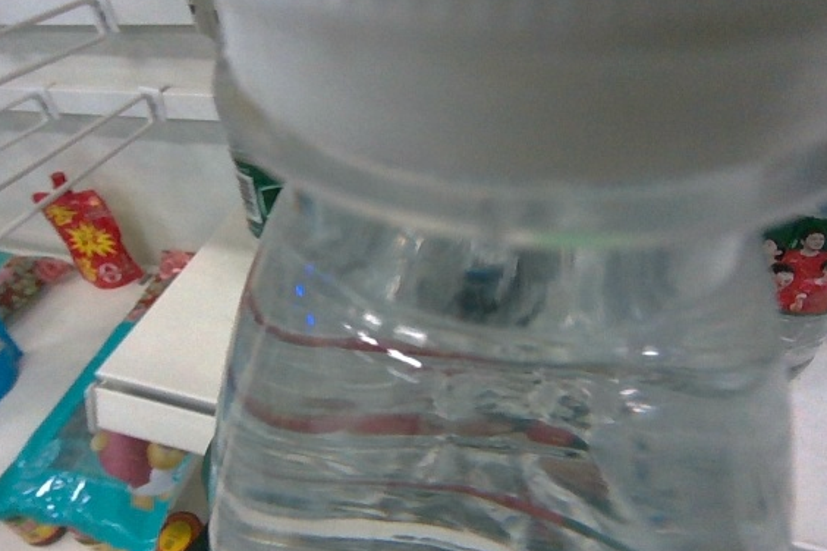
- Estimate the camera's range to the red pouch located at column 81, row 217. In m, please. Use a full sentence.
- In camera coordinates, the red pouch located at column 81, row 217 has a depth of 0.740 m.
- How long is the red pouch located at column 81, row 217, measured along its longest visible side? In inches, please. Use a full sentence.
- The real-world length of the red pouch located at column 81, row 217 comes to approximately 5.8 in.
